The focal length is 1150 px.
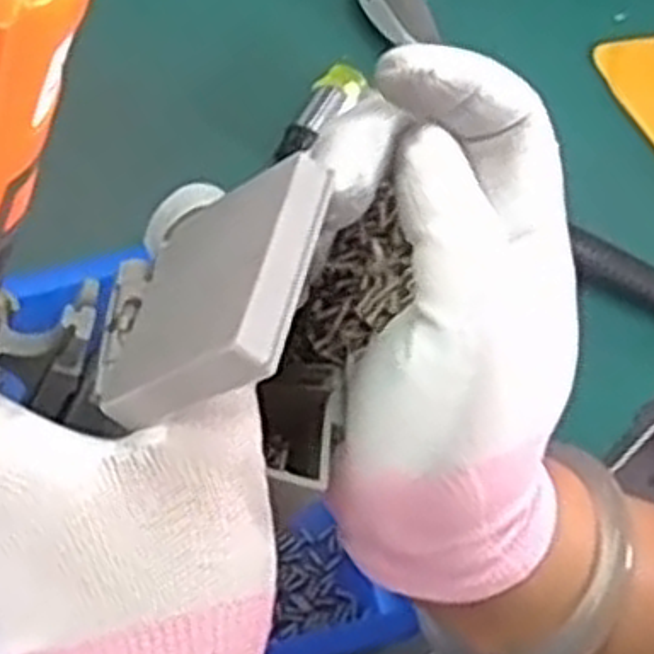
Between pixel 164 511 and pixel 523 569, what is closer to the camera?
pixel 164 511

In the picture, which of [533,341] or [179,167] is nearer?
[533,341]

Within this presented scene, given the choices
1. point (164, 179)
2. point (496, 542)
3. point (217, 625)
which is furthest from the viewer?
point (164, 179)

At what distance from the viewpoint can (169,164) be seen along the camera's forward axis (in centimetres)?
57.6

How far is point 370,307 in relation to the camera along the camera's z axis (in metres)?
0.309

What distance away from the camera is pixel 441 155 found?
11.57 inches

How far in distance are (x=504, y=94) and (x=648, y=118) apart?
33.2 centimetres

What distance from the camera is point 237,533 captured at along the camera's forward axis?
0.277 meters

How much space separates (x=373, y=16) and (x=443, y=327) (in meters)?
0.358

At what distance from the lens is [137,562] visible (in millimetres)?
271

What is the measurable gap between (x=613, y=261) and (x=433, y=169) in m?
0.294

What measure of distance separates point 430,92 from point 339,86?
306mm

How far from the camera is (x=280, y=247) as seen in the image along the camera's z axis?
0.844ft

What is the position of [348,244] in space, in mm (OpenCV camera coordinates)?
(6, -23, 313)

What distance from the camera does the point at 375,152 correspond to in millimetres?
288

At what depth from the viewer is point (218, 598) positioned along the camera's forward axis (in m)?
0.278

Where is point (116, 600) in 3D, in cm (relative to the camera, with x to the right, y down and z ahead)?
(-4.9, 6.3, 27.1)

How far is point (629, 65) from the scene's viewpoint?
607 mm

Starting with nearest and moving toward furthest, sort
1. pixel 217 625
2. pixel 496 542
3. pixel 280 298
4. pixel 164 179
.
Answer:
1. pixel 280 298
2. pixel 217 625
3. pixel 496 542
4. pixel 164 179

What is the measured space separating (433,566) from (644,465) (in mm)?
1021

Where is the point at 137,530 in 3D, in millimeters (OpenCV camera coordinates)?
(-44, 47, 271)

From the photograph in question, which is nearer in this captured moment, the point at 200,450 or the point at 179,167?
the point at 200,450

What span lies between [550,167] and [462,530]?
97 millimetres
